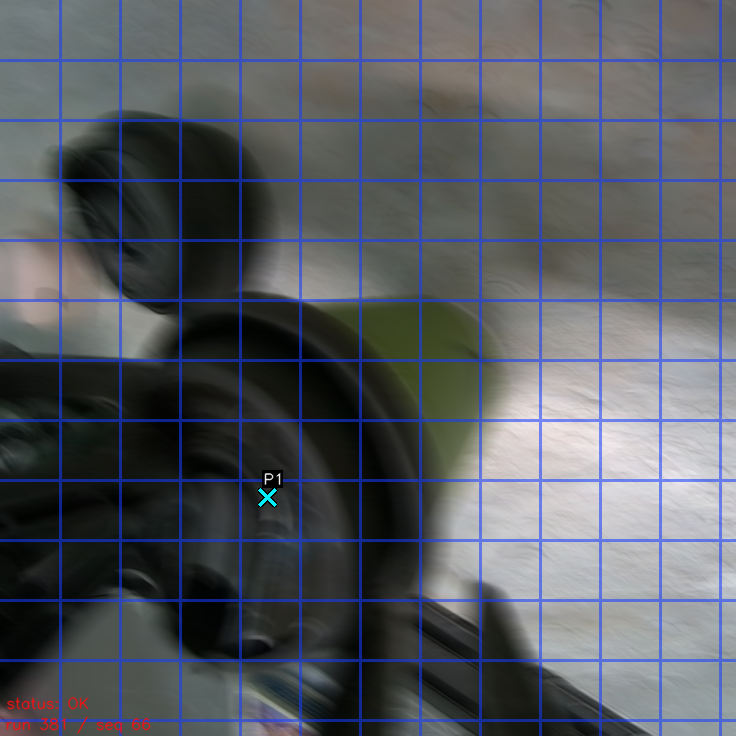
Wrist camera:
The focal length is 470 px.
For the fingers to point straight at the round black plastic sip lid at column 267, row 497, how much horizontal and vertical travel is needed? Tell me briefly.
Adjust 0.032 m left and 0.019 m up.

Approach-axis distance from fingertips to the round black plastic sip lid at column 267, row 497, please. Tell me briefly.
Around 0.010 m to go.

